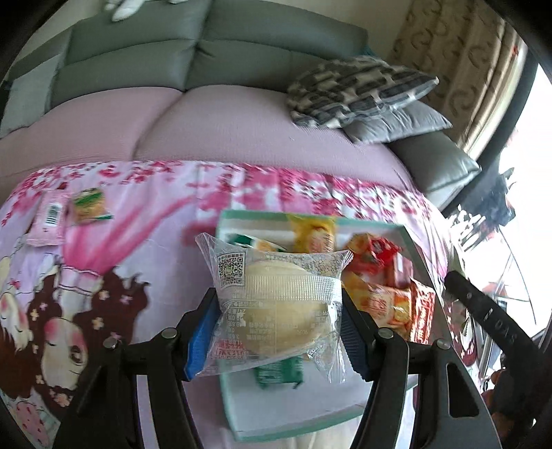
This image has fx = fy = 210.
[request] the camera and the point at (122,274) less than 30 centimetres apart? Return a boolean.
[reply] true
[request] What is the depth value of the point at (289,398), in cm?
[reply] about 15.2 centimetres
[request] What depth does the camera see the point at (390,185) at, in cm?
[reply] about 45.3 centimetres
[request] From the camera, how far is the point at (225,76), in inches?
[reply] about 25.0 inches
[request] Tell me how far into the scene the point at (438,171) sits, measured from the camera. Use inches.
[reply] about 18.7 inches
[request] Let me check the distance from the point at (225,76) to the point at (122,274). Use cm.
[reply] about 81.0 centimetres
